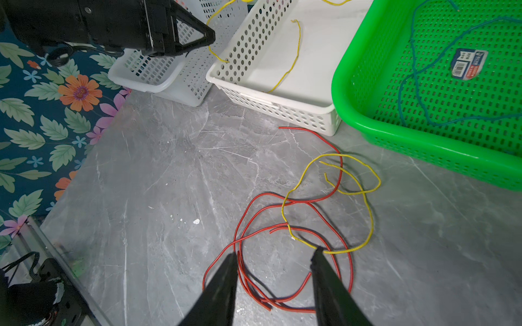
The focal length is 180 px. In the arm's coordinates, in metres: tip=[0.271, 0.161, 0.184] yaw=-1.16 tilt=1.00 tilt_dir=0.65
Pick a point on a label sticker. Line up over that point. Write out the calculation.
Label sticker: at (466, 65)
Where the gripper would land: (316, 264)
Gap right in the image ≈ 0.240 m
Gap up in the image ≈ 0.235 m
Image right, in the arm's axes = (cos(yaw), sin(yaw)) = (cos(-1.16), sin(-1.16)) = (0.399, -0.917)
Image up, in the arm's axes = (-sin(yaw), cos(yaw)) = (0.917, 0.399)
Move = gap right · image right + gap up · image up = 0.240 · (0.399, -0.917) + 0.235 · (0.917, 0.399) = (0.311, -0.126) m
Goal = tip + move = (0.271, 0.161) + (0.311, -0.126) = (0.582, 0.035) m
Distance to move = √(0.311² + (-0.126)²) = 0.336 m
Lined up before moving (within 0.02 m)? 0.336 ≥ 0.02, so no
